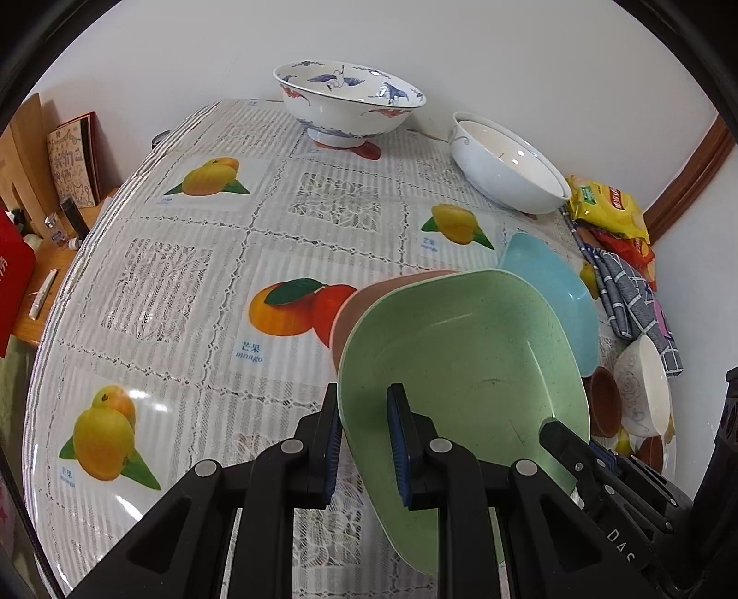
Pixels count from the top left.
Measured from the camera, pixel (595, 268) is 320 millimeters away.
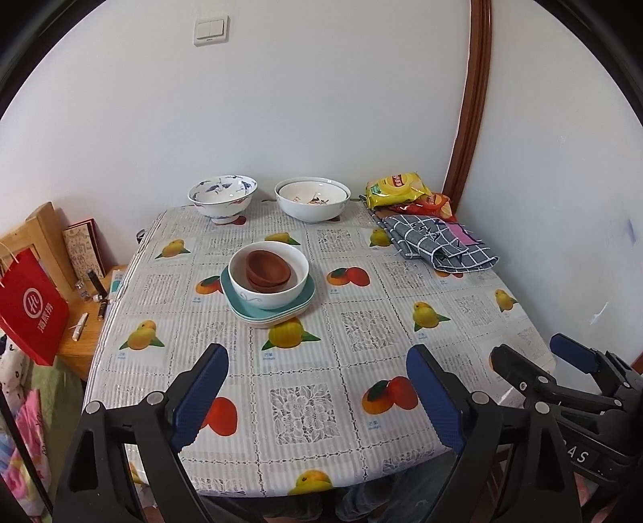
Measured from the camera, pixel (111, 284) is 557 millimeters away.
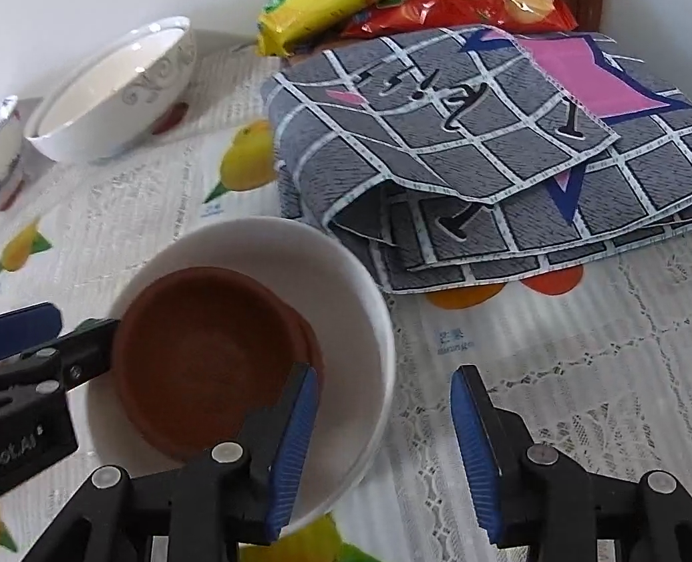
Measured from the camera, pixel (672, 51) is 273 millimeters away.
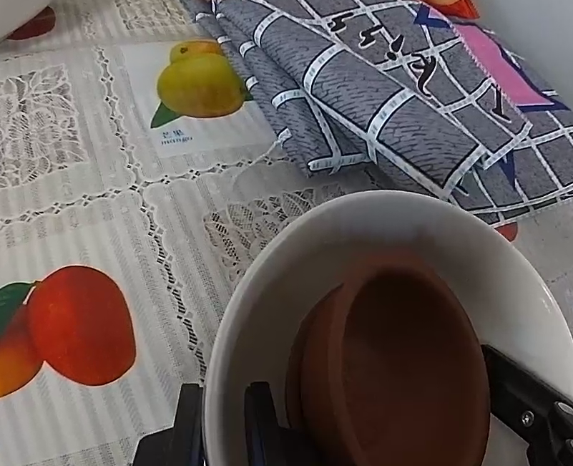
Measured from the camera, pixel (167, 75) is 243 millimeters away.
